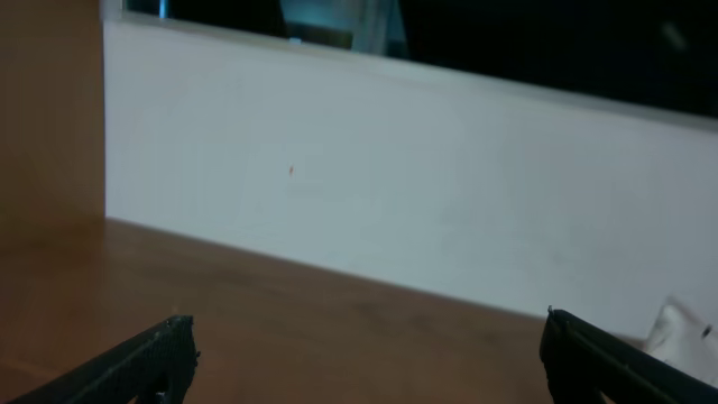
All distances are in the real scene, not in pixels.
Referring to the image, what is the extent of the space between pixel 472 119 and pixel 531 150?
0.104m

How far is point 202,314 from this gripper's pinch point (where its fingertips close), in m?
0.443

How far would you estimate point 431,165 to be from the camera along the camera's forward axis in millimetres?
596

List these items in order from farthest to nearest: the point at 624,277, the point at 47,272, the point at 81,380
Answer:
1. the point at 624,277
2. the point at 47,272
3. the point at 81,380

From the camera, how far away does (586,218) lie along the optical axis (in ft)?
1.919

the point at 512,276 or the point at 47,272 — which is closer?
the point at 47,272

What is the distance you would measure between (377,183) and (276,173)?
177 mm

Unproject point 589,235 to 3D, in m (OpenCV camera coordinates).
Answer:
(0.373, 0.053, 0.591)

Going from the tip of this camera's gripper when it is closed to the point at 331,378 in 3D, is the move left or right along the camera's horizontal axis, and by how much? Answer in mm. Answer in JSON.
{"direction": "left", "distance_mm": 33}

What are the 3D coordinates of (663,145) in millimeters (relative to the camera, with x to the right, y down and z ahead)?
(455, -87, 543)

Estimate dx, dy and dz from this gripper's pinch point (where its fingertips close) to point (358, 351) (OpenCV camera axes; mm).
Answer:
(-3, 154, 363)

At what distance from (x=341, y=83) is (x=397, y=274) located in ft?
1.116

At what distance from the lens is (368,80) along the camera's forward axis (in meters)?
0.573

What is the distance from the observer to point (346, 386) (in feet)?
1.314

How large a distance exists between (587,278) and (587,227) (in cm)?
9.3

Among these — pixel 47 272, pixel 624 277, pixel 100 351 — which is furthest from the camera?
pixel 624 277

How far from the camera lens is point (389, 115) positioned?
583mm

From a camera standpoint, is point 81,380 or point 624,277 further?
point 624,277

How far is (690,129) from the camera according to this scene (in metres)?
0.535

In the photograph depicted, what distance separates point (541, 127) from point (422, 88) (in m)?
0.193

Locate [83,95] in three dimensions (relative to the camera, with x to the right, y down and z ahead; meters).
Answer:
(-0.461, -0.178, 0.598)

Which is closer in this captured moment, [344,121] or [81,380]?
[81,380]

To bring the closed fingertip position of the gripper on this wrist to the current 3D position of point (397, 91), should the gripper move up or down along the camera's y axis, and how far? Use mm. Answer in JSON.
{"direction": "up", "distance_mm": 209}

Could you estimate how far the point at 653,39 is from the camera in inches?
22.58

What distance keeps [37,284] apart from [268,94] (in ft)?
1.351

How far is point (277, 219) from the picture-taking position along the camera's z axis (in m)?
0.657

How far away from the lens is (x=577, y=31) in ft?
1.909
